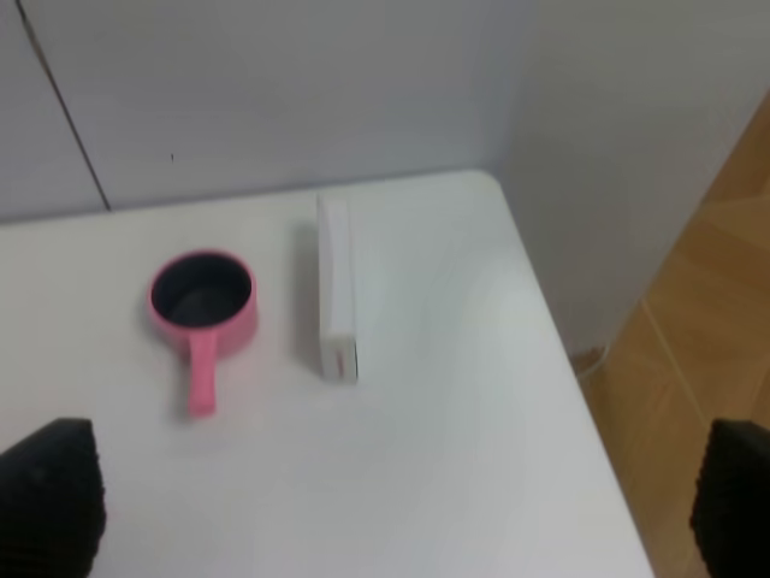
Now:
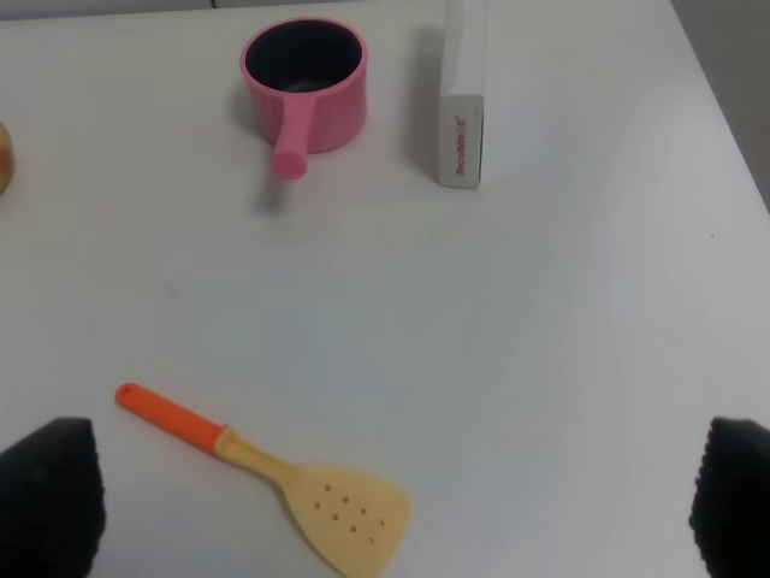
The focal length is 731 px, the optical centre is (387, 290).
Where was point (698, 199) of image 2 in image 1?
[527, 380]
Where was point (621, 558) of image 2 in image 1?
out of view
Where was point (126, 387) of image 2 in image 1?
out of view
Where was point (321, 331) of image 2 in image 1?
[238, 543]
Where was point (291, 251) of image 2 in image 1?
[206, 464]
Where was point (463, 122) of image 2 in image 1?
[341, 352]
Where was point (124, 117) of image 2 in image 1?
[40, 334]
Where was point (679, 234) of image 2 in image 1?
[514, 415]
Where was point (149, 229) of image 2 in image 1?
hidden
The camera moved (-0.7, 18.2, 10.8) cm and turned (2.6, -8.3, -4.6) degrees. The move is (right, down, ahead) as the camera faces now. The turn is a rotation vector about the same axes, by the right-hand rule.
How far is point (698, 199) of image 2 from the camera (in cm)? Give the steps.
In image 1: (527, 380)
Lens distortion: small
Corrected for the turn = (527, 380) rotated by (-2.6, 8.3, 4.6) degrees = (633, 434)
Parallax in y = 434 − 199 = 235 px
Pixels from centre = 434 − 290 = 144 px
Depth = (focal length × move down − pixels from centre × move ahead) / parallax = (731 × 18.2 − 144 × 10.8) / 235 = (13304.2 − 1555.2) / 235 = 11749 / 235 = 50.0 cm
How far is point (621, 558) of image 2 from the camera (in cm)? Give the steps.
In image 1: out of view, so can't triangulate
Estimated depth ≈ 35.9 cm
